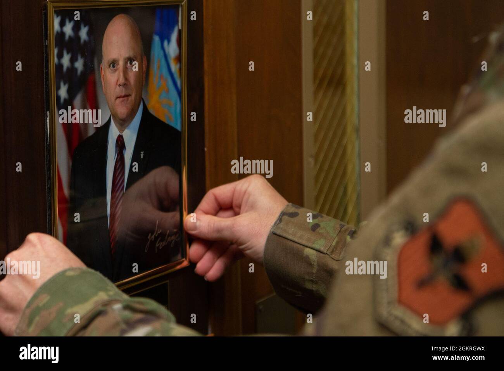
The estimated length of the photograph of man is 270 mm.
